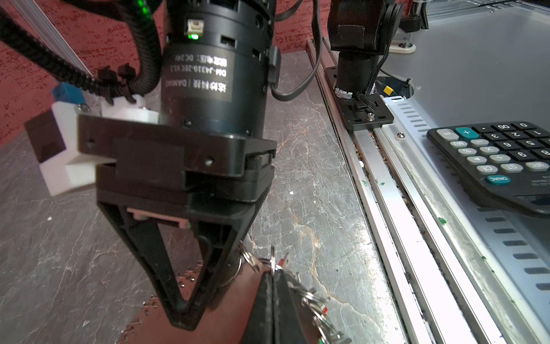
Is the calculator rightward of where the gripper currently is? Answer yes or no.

Yes.

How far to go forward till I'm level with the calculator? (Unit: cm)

About 12 centimetres.

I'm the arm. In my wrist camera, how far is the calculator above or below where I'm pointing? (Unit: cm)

Up: 1 centimetre.

